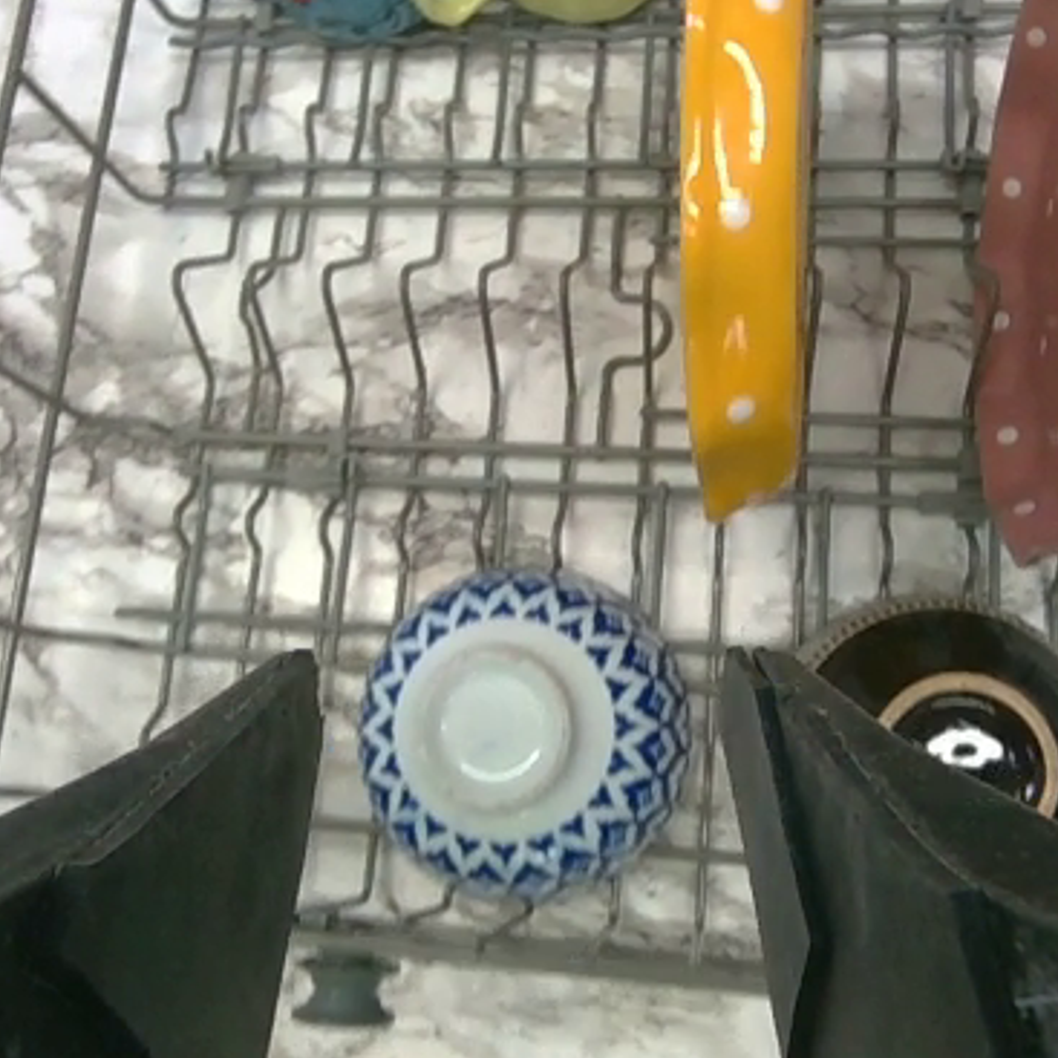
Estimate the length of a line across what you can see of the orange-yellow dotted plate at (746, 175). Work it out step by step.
Physical span ≈ 2.9 cm
Endpoints: (680, 174), (807, 176)
Apparent span = √((807 - 680)² + (176 - 174)²) = 127 px
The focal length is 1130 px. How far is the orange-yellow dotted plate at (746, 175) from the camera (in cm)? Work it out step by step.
Depth = focal length × physical span / apparent span = 1130 × 2.9 / 127 = 25.8 cm
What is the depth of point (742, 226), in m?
0.246
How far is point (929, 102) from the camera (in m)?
0.437
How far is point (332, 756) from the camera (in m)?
0.416
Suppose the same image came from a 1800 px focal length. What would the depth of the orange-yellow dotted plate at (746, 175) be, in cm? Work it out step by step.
Depth = focal length × physical span / apparent span = 1800 × 2.9 / 127 = 41.1 cm
